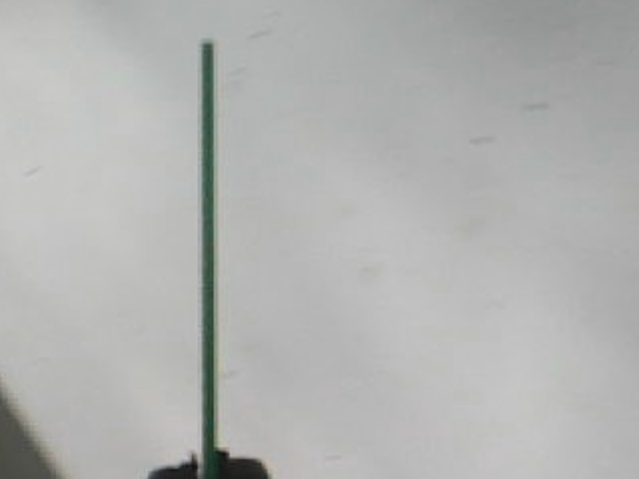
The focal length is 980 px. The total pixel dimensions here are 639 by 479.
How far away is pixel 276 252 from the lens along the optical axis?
10.89 inches

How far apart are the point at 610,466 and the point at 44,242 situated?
18.9 centimetres

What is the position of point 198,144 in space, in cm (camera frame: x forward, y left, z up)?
(30.0, 3.7, 2.9)

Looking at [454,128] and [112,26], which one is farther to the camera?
[112,26]

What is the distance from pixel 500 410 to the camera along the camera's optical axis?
0.236m

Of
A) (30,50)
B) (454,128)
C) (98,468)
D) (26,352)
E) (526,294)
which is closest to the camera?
(526,294)

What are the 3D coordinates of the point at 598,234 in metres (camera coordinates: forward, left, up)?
(0.236, -0.063, 0.001)

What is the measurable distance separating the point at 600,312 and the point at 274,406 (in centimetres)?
8.6

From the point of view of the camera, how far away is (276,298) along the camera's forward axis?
0.273 m

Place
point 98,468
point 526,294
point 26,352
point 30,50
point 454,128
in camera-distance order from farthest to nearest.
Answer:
1. point 30,50
2. point 26,352
3. point 98,468
4. point 454,128
5. point 526,294

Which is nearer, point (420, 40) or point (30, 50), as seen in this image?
point (420, 40)

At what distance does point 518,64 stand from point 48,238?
0.522 ft

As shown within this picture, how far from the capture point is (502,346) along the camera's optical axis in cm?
24.0

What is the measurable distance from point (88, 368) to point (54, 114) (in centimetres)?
9.3

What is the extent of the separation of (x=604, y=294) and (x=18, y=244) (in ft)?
0.626

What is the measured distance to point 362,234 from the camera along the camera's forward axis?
265mm

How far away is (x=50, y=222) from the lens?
32.2 cm

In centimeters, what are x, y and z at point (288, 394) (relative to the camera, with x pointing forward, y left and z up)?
(26.3, 0.8, -4.1)

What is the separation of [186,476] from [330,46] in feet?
0.647

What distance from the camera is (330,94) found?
282 mm

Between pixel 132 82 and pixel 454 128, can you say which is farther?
pixel 132 82

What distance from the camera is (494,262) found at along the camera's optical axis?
246 mm

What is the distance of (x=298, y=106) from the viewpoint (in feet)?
0.938
